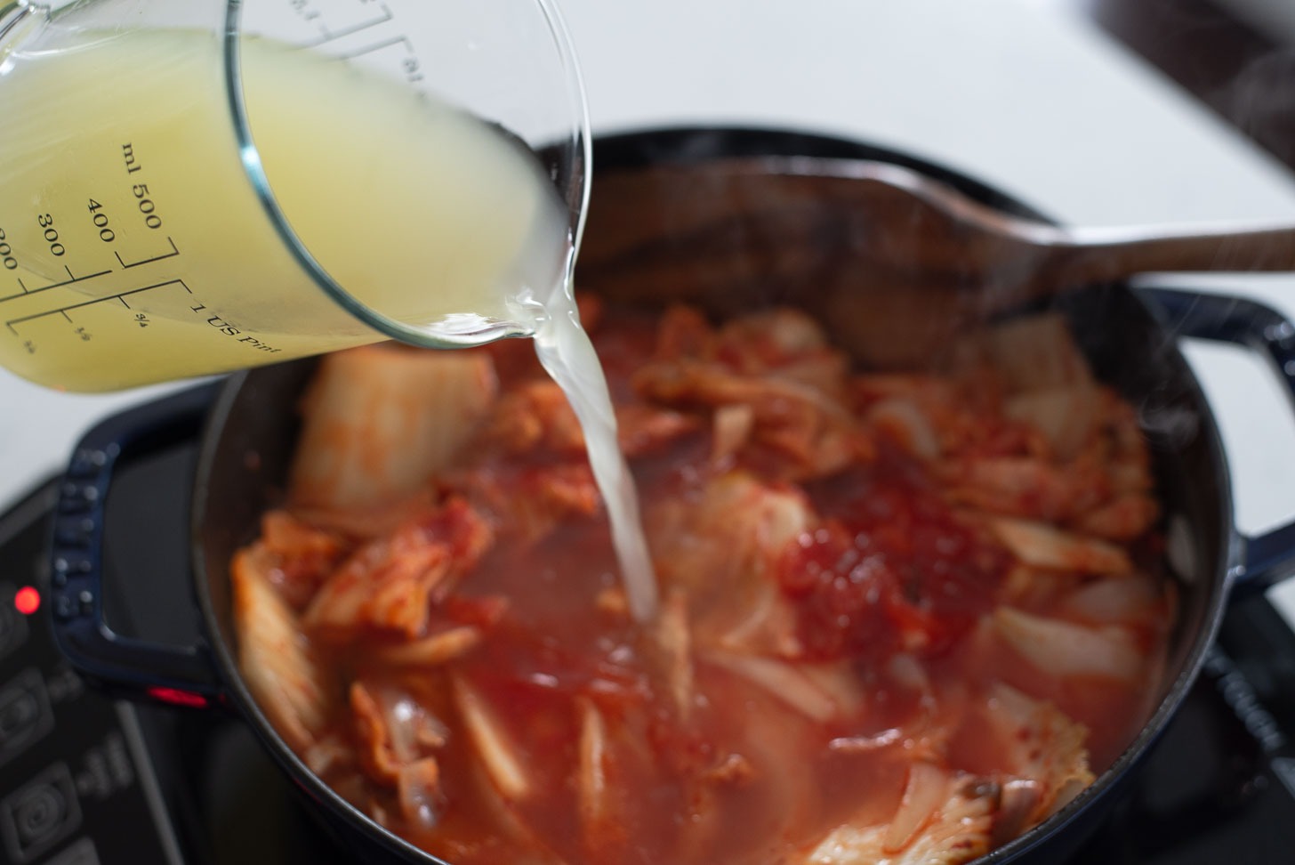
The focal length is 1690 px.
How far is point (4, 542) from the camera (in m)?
0.508
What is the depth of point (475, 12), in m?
0.409
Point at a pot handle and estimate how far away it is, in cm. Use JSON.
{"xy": [88, 562], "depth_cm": 42.6}
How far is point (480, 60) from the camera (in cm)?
41.5
